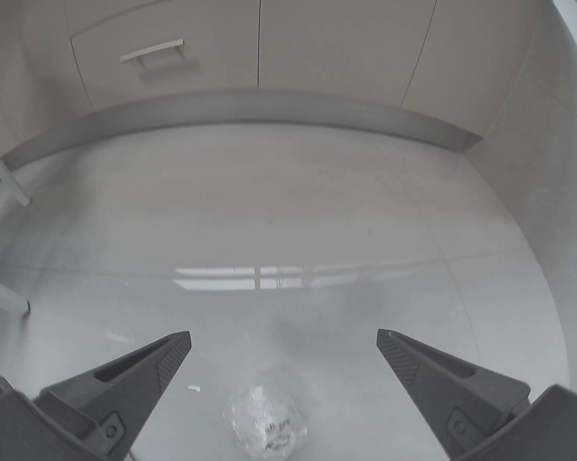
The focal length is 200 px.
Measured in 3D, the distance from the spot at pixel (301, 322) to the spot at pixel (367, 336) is 3 inches.
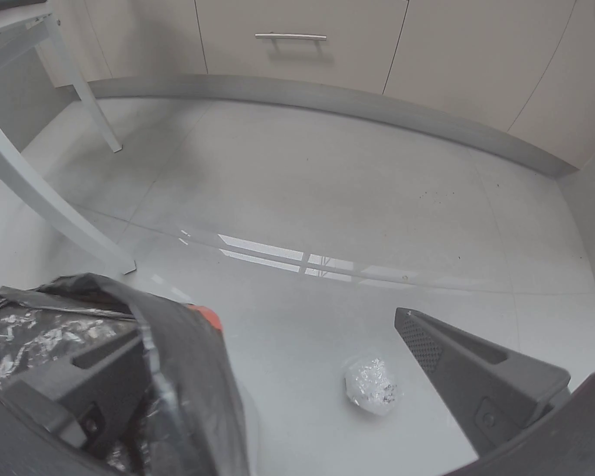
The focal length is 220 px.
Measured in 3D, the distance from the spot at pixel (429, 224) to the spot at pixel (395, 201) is 3 inches.
